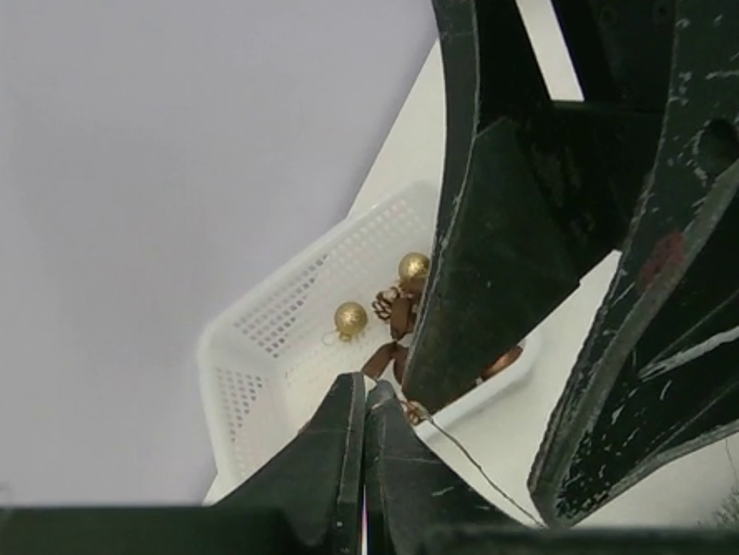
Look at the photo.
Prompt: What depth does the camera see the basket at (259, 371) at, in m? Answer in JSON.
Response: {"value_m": 0.788}

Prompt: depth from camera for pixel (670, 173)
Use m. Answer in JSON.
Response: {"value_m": 0.113}

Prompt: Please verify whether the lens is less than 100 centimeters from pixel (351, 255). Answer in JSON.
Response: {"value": true}

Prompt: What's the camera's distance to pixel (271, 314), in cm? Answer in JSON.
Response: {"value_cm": 76.2}

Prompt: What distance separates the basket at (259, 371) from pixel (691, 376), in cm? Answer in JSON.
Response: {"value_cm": 69.3}

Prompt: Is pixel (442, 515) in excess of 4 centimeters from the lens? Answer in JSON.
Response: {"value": true}

